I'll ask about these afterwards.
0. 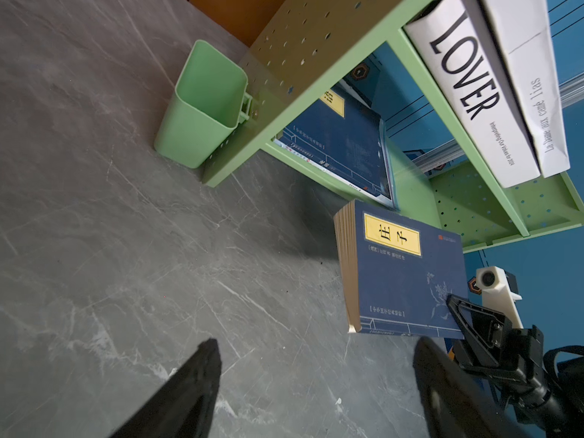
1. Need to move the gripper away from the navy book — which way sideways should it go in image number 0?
left
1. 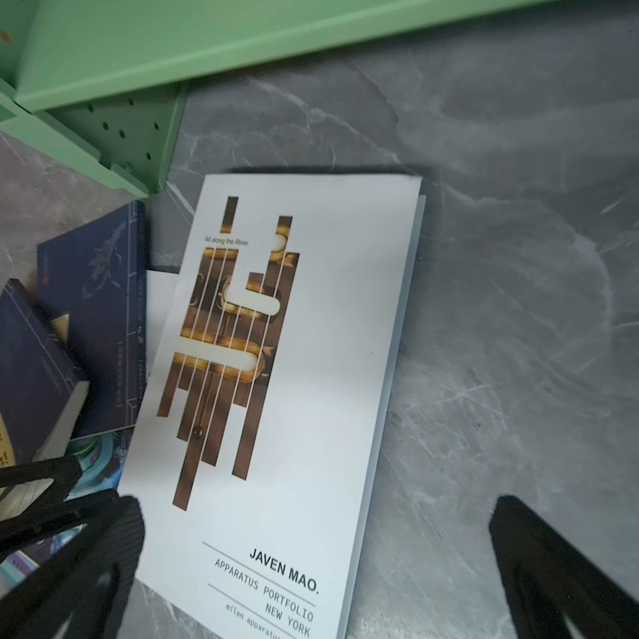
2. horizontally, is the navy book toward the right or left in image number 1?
left
